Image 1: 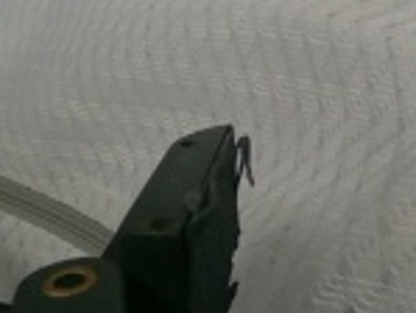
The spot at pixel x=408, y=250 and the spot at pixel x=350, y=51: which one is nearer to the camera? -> From the camera's viewpoint, the closer of the spot at pixel x=408, y=250 and the spot at pixel x=350, y=51 is the spot at pixel x=408, y=250.
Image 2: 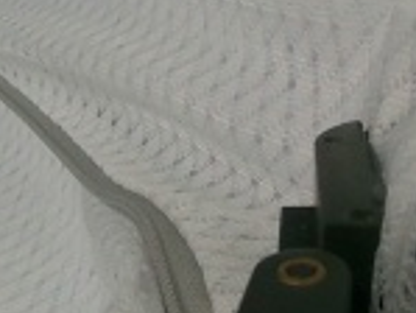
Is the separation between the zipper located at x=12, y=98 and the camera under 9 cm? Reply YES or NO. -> NO.
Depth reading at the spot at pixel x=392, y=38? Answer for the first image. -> The spot at pixel x=392, y=38 lies at roughly 12.7 cm from the camera.
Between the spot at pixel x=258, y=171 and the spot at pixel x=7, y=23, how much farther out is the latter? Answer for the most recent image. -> With the spot at pixel x=258, y=171 set to zero depth, the spot at pixel x=7, y=23 sits at 9.5 cm.
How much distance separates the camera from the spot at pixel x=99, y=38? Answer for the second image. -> The camera sees the spot at pixel x=99, y=38 at a depth of 21.0 cm.
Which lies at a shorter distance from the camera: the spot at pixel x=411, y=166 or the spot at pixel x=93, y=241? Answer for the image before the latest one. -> Of the spot at pixel x=411, y=166 and the spot at pixel x=93, y=241, nearest the camera position is the spot at pixel x=411, y=166.
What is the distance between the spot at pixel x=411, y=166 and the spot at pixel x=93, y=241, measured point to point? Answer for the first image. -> The distance separating the spot at pixel x=411, y=166 and the spot at pixel x=93, y=241 is roughly 10.6 cm.
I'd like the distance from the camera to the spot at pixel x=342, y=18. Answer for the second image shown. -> Along the camera's viewing axis, the spot at pixel x=342, y=18 is 15.6 cm out.
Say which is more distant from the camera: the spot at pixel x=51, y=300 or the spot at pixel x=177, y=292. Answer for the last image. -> Of the spot at pixel x=51, y=300 and the spot at pixel x=177, y=292, the camera is farther from the spot at pixel x=51, y=300.
